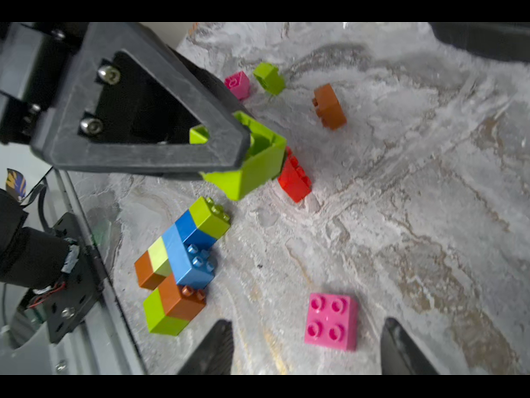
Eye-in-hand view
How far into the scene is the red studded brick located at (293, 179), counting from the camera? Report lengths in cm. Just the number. 26.6
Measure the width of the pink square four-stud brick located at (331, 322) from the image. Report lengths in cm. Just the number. 3.6
